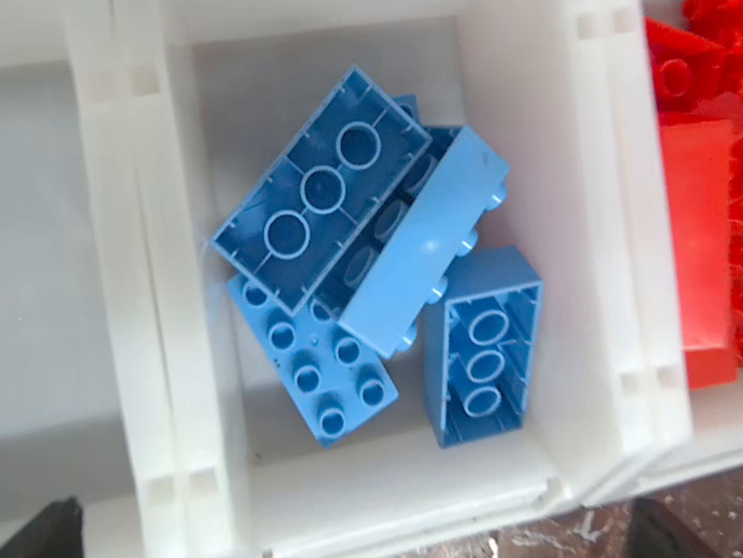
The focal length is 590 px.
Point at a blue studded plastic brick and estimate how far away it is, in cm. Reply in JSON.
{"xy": [324, 188], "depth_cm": 17.6}
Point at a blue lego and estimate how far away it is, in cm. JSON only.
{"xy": [481, 323], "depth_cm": 19.0}
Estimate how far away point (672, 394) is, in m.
0.156
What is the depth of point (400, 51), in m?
0.220
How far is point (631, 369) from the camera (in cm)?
15.4
